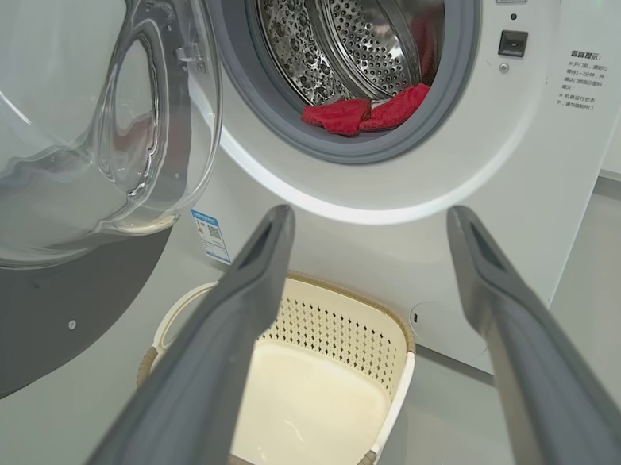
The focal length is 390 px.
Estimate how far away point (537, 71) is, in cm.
31.7
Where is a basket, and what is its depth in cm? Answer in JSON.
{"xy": [332, 367], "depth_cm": 54.6}
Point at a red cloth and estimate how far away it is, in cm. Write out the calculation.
Pixel: (339, 115)
Endpoints: (302, 117), (369, 117)
Span in pixels = 369 − 302 = 67 px
Actual span ≈ 8.9 cm
Distance = focal length × actual span / span in pixels = 390 × 8.9 / 67 = 51.8 cm
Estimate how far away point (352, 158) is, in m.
0.460
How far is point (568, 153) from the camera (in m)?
0.328
